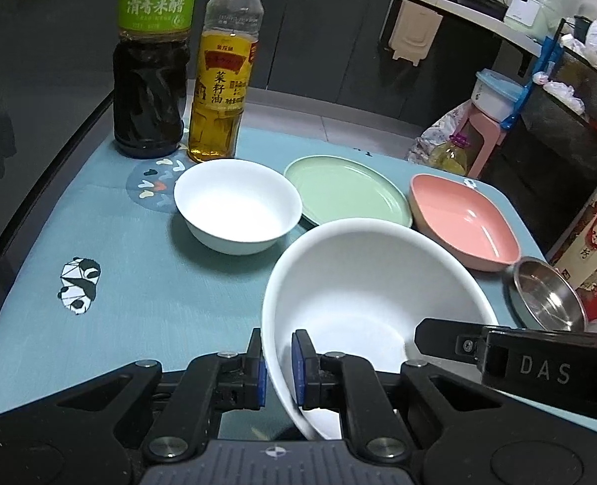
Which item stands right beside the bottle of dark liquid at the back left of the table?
A bottle of yellow oil stands right next to it.
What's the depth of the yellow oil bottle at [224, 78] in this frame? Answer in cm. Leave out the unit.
32.1
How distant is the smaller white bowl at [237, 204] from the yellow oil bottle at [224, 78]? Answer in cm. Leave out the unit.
12.2
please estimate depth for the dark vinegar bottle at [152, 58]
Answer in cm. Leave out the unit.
30.0
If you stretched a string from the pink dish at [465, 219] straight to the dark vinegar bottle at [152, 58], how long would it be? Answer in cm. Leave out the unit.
39.8
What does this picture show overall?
A black gripper is at a large white bowl over a blue table that also has bottles, a smaller bowl, a green plate, a pink dish and a metal bowl.
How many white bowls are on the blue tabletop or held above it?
Two white bowls
